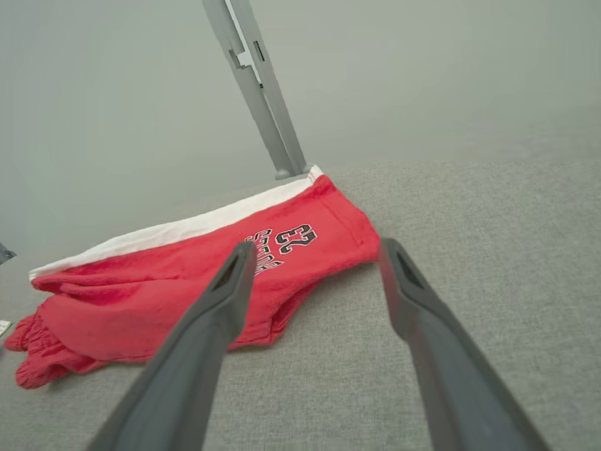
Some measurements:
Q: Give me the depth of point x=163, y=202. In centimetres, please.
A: Roughly 82.5 centimetres.
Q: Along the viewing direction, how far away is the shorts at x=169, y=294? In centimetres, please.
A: I'd estimate 21.5 centimetres.
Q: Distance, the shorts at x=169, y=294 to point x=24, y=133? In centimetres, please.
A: ~82.2 centimetres
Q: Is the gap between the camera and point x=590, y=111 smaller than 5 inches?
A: no
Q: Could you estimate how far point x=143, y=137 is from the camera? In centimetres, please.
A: Depth: 71.5 centimetres.
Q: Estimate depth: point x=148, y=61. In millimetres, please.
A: Approximately 610 millimetres.
